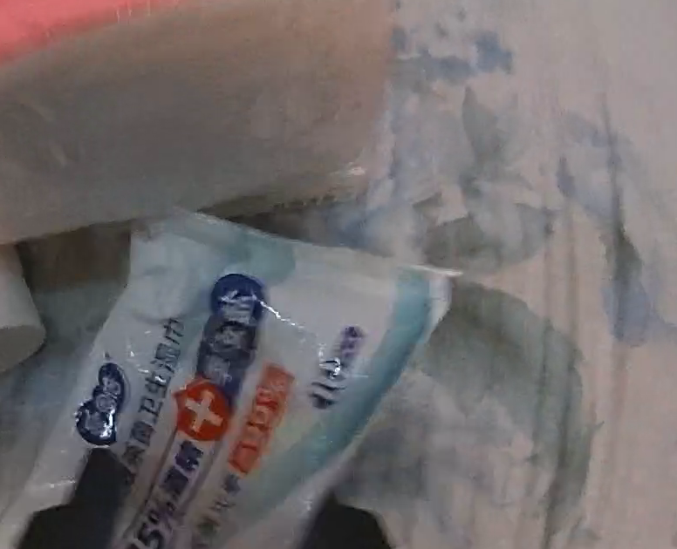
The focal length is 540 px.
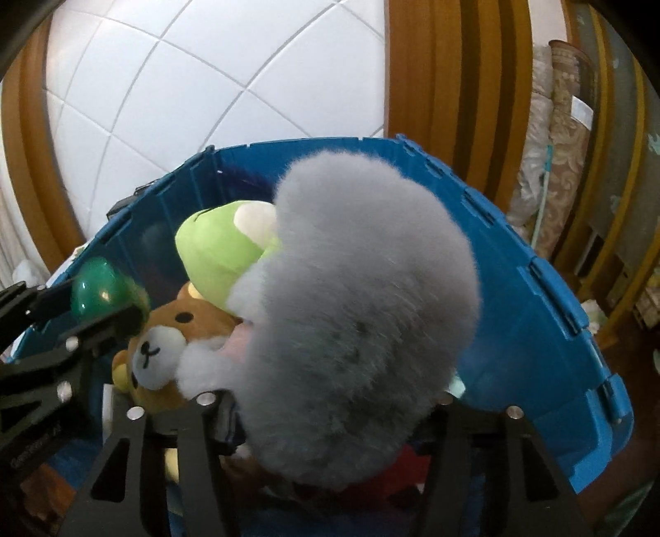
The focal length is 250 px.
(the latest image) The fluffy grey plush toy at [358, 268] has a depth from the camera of 6 cm.
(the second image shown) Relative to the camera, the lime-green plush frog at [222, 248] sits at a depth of 16 cm.
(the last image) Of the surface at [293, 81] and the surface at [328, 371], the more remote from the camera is the surface at [293, 81].
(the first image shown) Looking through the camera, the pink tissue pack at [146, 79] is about 8 cm away.
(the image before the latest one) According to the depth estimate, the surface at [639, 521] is 14 cm from the camera.
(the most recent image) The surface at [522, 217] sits 71 cm from the camera.
